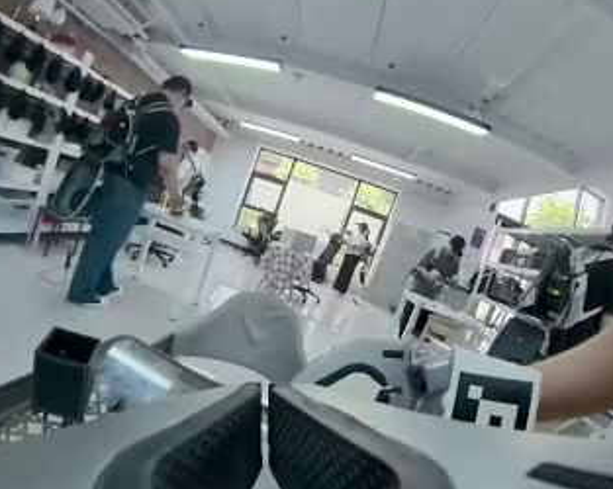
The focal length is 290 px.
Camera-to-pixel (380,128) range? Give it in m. 4.33 m
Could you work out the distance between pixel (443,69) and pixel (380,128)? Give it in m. 1.87 m
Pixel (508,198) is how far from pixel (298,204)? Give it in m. 3.59 m
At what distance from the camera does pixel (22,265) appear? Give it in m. 1.78 m
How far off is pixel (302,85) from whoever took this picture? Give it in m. 3.69 m
